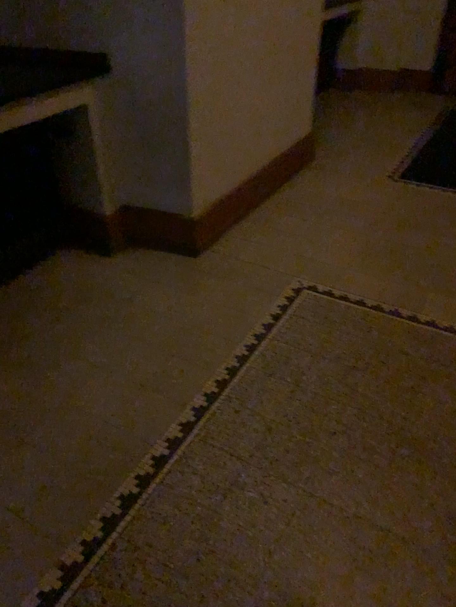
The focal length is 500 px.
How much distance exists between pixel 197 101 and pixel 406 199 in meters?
1.63

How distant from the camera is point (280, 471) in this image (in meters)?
1.61

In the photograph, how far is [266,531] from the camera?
145 cm

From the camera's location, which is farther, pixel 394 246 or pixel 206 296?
pixel 394 246

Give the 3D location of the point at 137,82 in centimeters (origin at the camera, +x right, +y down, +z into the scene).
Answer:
(-41, -99, 231)

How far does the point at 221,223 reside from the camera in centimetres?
286

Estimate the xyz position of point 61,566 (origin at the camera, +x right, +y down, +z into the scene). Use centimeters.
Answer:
(-45, 73, 135)

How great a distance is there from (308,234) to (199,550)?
6.30ft

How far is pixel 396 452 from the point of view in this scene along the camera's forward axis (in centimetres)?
168

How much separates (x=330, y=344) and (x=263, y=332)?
0.29m

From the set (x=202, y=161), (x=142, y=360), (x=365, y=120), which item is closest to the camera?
(x=142, y=360)

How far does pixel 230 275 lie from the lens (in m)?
2.55

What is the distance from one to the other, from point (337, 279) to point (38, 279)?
58.7 inches

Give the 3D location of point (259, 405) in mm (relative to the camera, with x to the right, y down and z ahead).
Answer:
(117, 399, 1843)

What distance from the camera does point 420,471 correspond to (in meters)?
1.62

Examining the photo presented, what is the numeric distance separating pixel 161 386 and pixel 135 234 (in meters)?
1.11

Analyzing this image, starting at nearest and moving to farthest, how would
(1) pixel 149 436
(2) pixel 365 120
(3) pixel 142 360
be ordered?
(1) pixel 149 436 < (3) pixel 142 360 < (2) pixel 365 120

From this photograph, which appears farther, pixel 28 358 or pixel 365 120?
pixel 365 120

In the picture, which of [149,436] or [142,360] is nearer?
[149,436]

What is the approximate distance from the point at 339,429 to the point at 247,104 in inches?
73.7

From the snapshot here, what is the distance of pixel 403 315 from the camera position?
2.27m

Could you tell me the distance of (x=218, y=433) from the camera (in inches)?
68.3

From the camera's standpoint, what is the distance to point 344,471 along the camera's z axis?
1.62m
